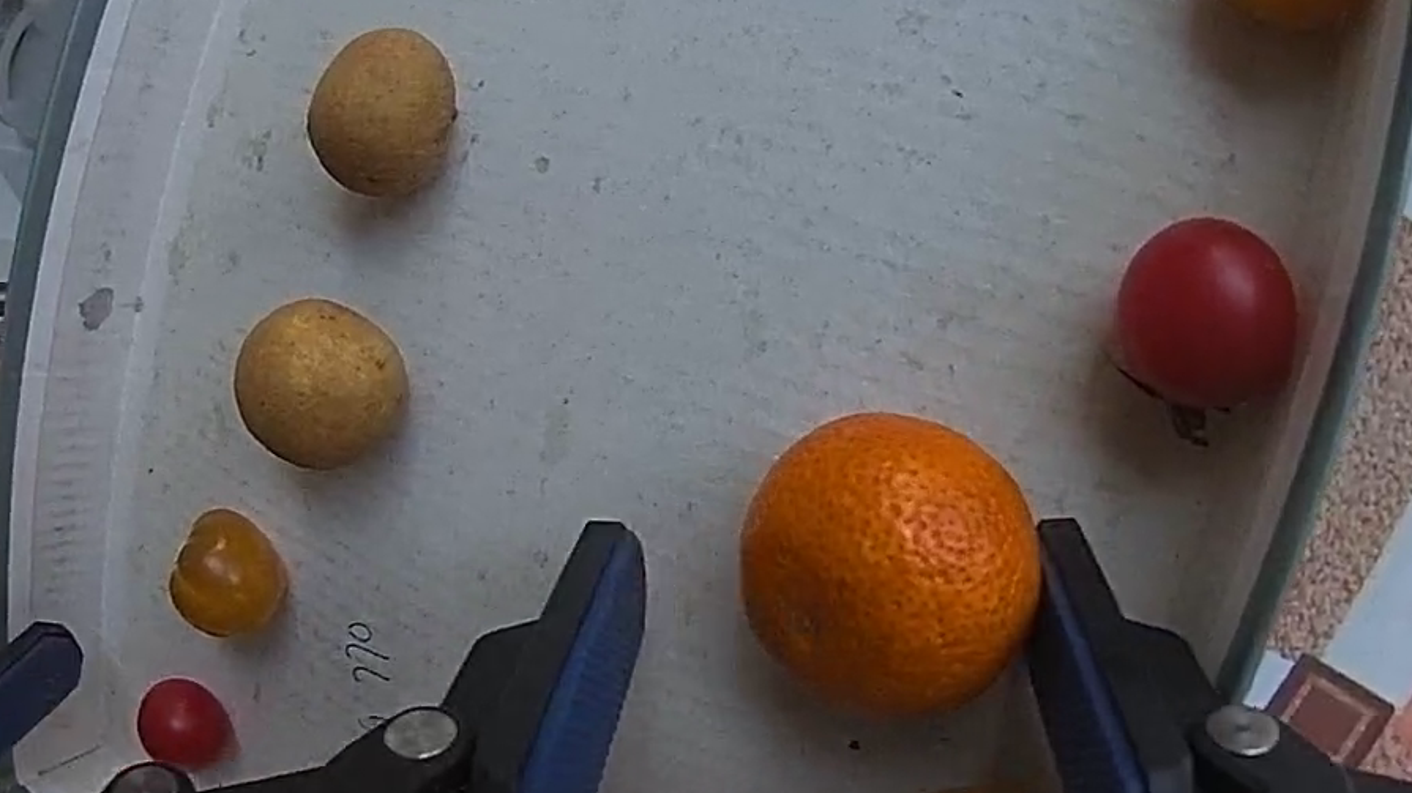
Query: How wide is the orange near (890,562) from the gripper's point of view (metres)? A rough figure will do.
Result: 0.03 m
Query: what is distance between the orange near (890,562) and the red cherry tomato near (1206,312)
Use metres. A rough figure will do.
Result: 0.05 m
